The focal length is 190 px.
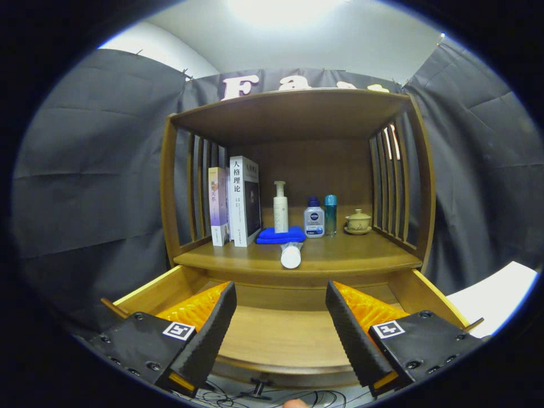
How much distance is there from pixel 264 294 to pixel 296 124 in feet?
1.708

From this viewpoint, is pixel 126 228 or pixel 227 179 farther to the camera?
pixel 126 228

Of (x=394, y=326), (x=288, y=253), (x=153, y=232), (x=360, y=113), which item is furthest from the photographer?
(x=153, y=232)

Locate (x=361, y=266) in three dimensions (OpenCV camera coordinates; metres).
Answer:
(0.162, 0.131, 0.294)

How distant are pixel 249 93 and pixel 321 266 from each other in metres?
1.398

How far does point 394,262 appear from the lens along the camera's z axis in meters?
0.284

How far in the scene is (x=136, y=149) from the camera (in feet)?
2.415

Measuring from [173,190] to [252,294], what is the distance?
0.332 m

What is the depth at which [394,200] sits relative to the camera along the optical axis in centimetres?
43.6

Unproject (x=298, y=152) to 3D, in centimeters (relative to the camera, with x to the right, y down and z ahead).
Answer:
(9.4, -21.1, 63.6)

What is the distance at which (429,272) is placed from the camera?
78.8 centimetres

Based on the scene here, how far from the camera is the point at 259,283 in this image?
43.1cm

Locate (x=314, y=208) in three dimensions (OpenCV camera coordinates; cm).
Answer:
(12.3, 1.4, 52.5)

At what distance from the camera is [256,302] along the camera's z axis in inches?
14.04

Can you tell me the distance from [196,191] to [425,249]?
57.6 cm

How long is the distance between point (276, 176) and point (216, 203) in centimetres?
26.7

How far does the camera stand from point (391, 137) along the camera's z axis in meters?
0.391

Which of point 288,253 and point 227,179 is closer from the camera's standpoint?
point 288,253

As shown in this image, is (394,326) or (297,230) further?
(297,230)

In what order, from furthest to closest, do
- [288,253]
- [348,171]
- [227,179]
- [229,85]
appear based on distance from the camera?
[229,85] > [348,171] > [227,179] > [288,253]

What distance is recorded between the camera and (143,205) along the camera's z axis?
746mm

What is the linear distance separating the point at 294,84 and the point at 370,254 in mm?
1434

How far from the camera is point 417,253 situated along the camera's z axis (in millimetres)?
278
